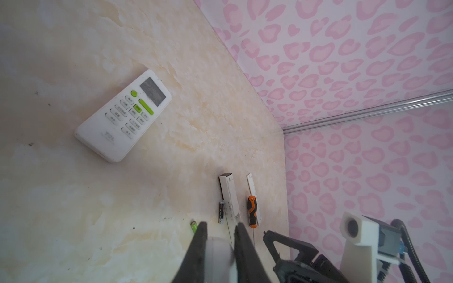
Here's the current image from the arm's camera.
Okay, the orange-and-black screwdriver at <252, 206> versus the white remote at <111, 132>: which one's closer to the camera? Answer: The white remote
